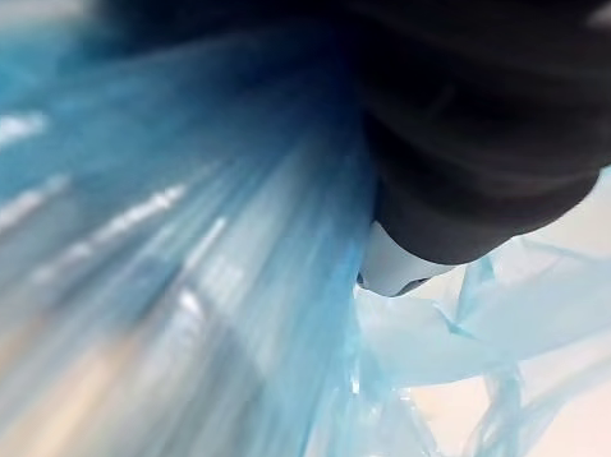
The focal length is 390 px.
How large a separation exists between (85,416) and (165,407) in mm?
17

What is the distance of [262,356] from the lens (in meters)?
0.098

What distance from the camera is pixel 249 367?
0.093 meters

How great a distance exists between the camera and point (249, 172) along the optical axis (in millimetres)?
106

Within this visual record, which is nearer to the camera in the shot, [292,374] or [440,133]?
[440,133]

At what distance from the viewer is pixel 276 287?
10.9 centimetres

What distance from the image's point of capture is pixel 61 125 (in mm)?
91

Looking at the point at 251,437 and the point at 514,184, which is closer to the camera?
the point at 514,184

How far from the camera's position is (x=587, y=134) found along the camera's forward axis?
0.171ft

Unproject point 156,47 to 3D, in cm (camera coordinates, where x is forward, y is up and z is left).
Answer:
(9.6, 4.3, 3.5)

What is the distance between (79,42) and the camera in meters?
0.090

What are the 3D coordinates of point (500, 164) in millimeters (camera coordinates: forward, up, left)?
(61, 11, -32)

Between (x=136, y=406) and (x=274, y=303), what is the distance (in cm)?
4.1

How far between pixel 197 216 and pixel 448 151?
0.206 feet

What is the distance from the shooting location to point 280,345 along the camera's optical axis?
4.01 inches

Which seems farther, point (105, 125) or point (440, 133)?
point (105, 125)

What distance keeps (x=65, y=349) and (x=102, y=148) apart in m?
0.045

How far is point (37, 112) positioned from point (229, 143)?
1.56 inches

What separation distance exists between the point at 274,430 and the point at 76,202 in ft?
0.246

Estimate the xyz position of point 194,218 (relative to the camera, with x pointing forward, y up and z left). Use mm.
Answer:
(101, 2, 28)

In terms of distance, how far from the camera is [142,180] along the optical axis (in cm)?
9.6
